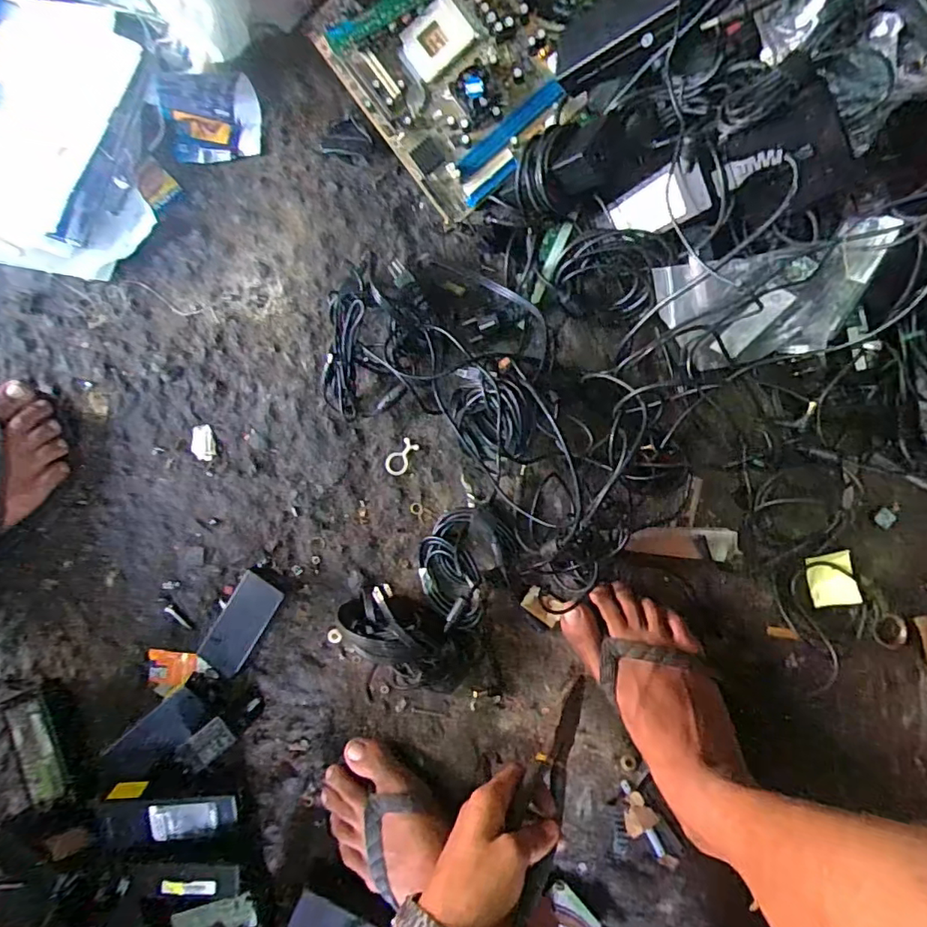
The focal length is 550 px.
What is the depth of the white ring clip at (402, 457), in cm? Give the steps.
Edge pixels: (412, 440), (389, 475)
True size ≈ 4.3 cm
Size in the image = √((412 − 389)² + (475 − 440)²) = 42 px
Depth = focal length × true size ÷ size in the image = 550 × 4.3 ÷ 42 = 56.3 cm
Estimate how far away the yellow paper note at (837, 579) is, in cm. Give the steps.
Edge pixels: (828, 553), (840, 607)
True size ≈ 5.1 cm
Size in the image = √((840 − 828)² + (607 − 553)²) = 55 px
Depth = focal length × true size ÷ size in the image = 550 × 5.1 ÷ 55 = 51.0 cm
